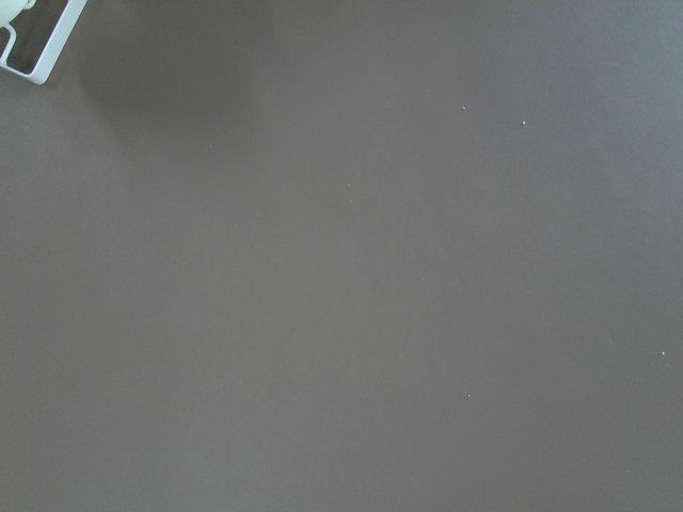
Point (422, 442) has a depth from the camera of 33 centimetres.
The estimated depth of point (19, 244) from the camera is 34 centimetres.
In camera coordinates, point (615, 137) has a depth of 34 centimetres.
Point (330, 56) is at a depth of 34 centimetres.
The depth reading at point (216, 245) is 34 centimetres.
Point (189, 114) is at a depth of 34 centimetres.
